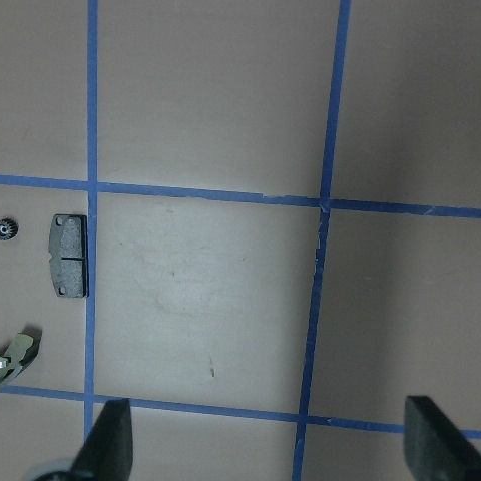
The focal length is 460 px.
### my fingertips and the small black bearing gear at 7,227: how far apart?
417 mm.

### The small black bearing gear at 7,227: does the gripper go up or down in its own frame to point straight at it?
Up.

